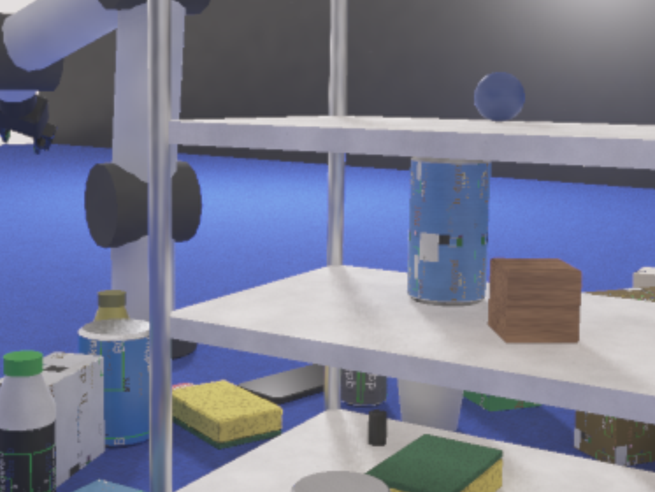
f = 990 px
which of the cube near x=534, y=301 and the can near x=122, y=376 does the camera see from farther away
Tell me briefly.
That would be the can.
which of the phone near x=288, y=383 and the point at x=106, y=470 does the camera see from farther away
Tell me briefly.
That would be the phone near x=288, y=383.
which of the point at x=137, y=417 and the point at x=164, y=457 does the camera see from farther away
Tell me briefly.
That would be the point at x=137, y=417.
